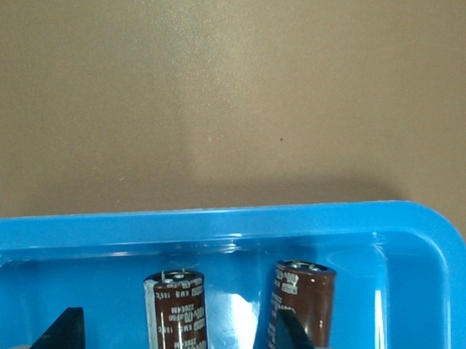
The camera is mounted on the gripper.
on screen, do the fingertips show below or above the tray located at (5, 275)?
below
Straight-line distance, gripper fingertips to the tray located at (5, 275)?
97 mm
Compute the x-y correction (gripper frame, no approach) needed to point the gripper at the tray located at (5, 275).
94 mm left and 23 mm up
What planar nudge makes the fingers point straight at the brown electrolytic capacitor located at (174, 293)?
1 mm left and 24 mm up
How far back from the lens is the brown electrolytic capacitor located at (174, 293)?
146 mm
